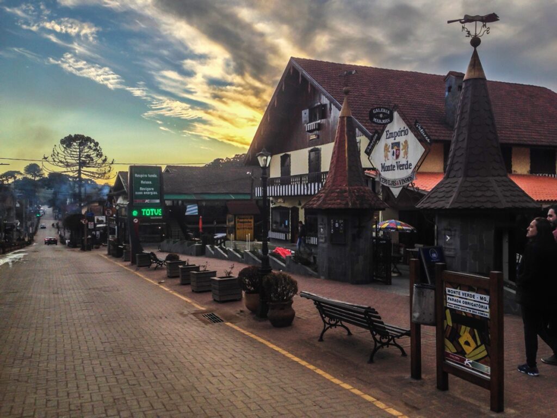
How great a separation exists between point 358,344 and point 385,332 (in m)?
1.24

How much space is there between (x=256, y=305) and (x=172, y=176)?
3956 centimetres

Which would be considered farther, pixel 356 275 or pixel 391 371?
pixel 356 275

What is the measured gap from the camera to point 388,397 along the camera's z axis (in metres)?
5.68

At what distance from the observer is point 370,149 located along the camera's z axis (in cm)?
1427

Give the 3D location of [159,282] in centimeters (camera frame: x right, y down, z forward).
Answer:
(-446, 277, 1664)

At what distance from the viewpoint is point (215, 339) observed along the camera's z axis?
8531 millimetres

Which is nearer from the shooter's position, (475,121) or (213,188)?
(475,121)

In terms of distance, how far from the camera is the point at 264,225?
1127 centimetres

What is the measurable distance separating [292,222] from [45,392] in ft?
83.5

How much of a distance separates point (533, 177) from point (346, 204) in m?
13.9

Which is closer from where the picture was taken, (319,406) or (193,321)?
(319,406)

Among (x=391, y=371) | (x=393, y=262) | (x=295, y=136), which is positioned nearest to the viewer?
(x=391, y=371)

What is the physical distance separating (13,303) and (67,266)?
497 inches

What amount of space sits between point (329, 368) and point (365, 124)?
1654cm

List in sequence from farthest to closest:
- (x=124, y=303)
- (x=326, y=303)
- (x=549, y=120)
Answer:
(x=549, y=120) → (x=124, y=303) → (x=326, y=303)

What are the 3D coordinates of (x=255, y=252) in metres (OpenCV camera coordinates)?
(-1.08, 2.07, 21.22)

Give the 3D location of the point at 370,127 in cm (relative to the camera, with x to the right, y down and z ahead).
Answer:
(447, -394, 2147)

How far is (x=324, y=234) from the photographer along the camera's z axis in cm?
1519

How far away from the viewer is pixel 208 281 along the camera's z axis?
14.1m

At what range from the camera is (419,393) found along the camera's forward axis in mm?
5746

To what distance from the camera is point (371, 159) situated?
14.5 m

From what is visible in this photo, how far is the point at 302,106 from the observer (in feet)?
95.2
